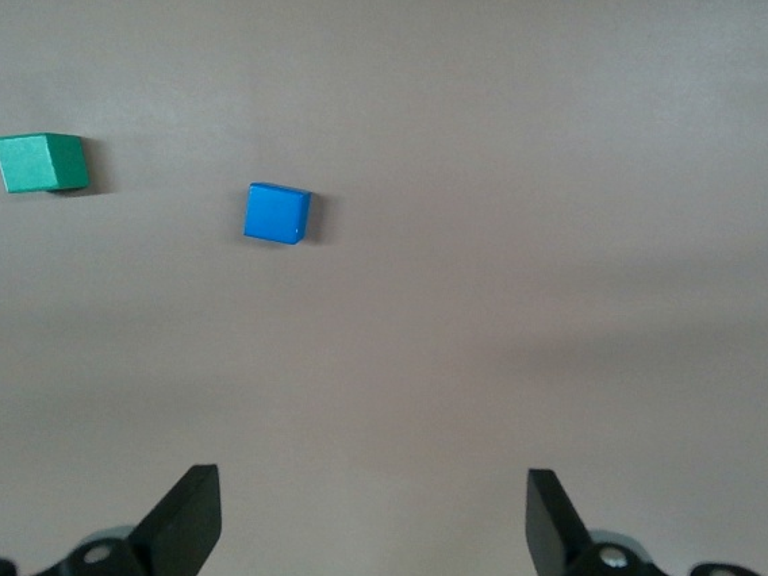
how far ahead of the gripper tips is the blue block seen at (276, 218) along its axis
332 mm
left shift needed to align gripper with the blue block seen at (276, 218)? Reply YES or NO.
YES
